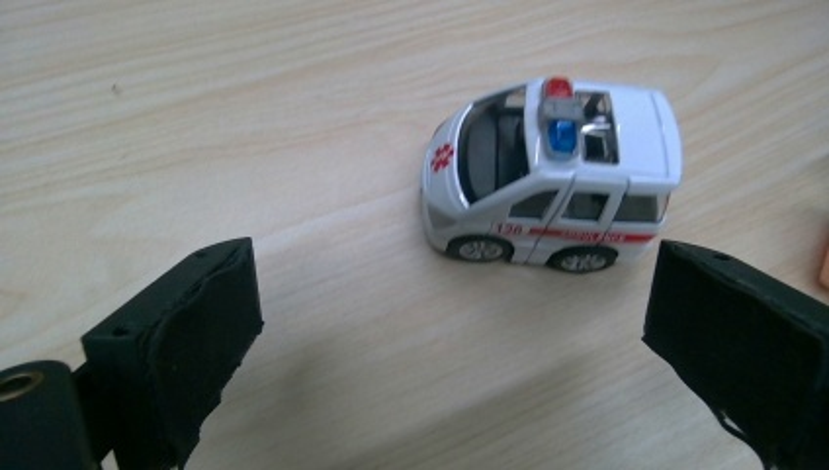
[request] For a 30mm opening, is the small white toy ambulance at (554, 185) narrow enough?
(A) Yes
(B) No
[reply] (B) No
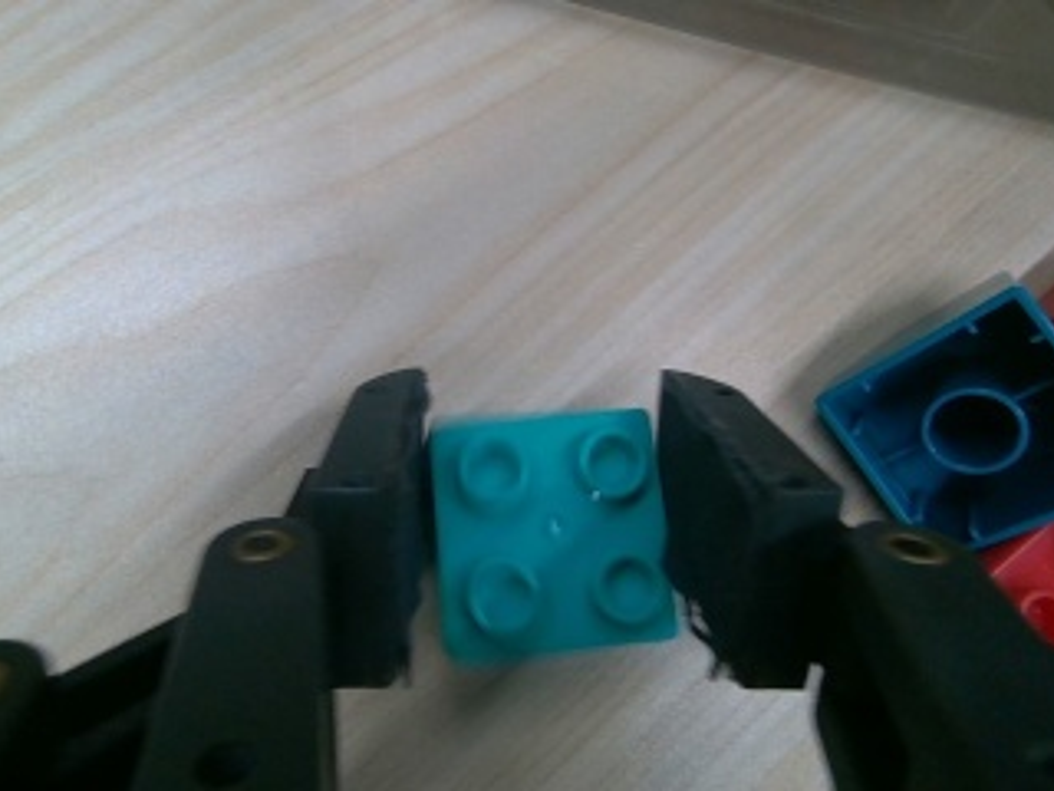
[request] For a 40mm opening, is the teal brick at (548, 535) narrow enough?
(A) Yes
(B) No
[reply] (A) Yes
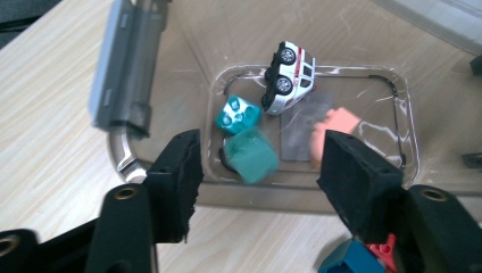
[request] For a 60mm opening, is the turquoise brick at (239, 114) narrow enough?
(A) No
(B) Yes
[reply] (B) Yes
